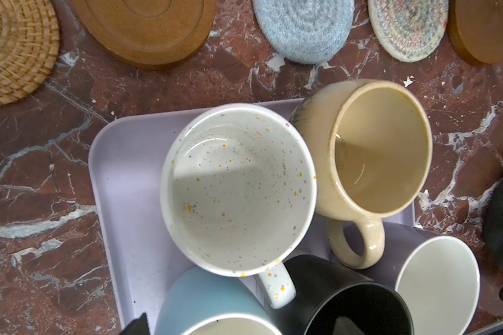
### How wide should I open the fingers to get around the white mug at pixel column 238, row 188 in cm? Roughly is fine.
Around 9 cm.

### Depth reading at the tray at pixel column 130, row 146 in cm? Roughly is fine.
Around 21 cm.

### From this vantage point, how far off is the white mug at pixel column 238, row 188 in cm? Roughly is fine.
Around 23 cm.

### The white mug at pixel column 238, row 188 from the amber coaster at pixel column 145, row 6, distance in cm? Roughly is fine.
Around 16 cm.

### What's the distance to the amber coaster at pixel column 145, row 6 from the camera position in cm? Roughly is fine.
Around 20 cm.

